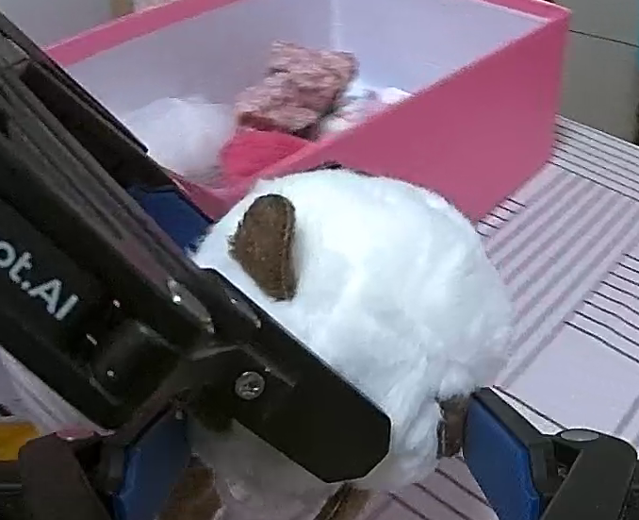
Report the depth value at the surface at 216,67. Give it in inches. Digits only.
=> 18.1
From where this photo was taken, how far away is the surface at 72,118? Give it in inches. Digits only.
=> 6.3
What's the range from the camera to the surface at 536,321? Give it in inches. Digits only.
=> 13.1
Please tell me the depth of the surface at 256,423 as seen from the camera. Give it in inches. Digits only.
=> 4.5
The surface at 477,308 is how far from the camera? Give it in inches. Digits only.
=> 5.7
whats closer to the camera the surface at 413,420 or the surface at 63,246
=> surface at 63,246
